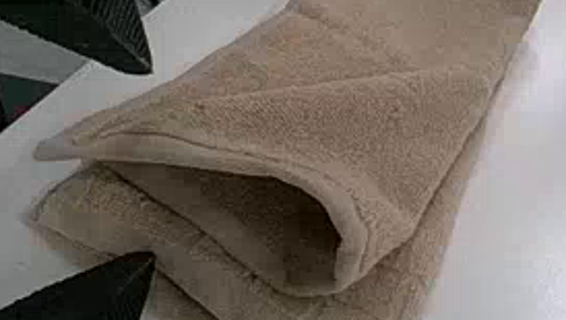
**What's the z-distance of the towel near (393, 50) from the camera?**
around 32.7 cm

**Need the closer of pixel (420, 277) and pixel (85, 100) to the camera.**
pixel (420, 277)

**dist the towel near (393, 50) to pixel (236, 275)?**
around 21.1 cm

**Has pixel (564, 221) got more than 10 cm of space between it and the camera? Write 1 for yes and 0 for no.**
1

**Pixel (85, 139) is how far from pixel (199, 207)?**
around 6.2 cm

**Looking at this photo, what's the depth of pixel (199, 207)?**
around 21.2 cm

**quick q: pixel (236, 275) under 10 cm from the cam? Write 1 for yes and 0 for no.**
0

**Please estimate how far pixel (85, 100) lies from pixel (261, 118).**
around 10.4 cm

